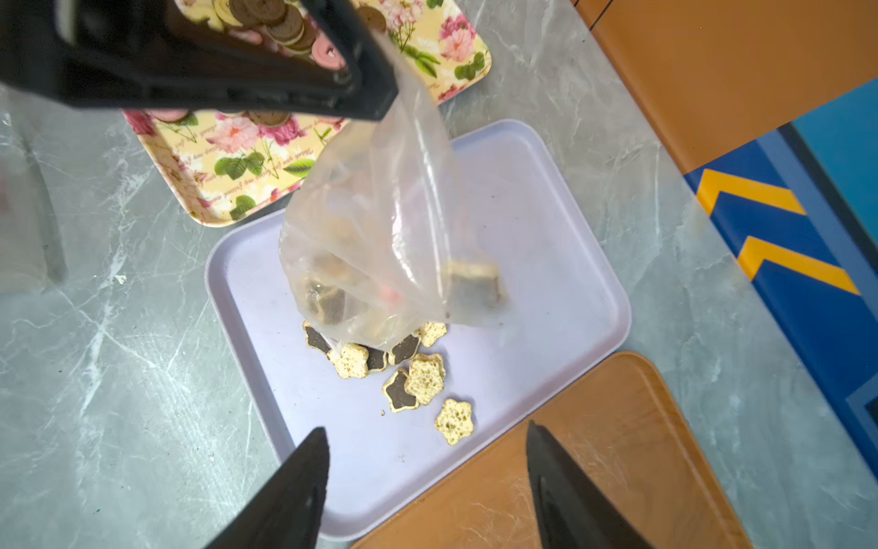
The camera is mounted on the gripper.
Query: Relative to the gripper's current aim, how far over and up or down is the floral tray seen at [230, 164], in cm?
Result: Left by 16.2 cm, then up by 4.7 cm
Query: The wooden tray seen at [614, 418] on the left side of the tool?
Result: No
Query: Distance from the jaw tips to the wooden tray seen at [614, 418] along the approach axis, in cm?
Result: 12.4 cm
Query: Tell me how much farther the gripper must advance to line up with the floral tray seen at [230, 164]. In cm, please.
Result: 19.1 cm
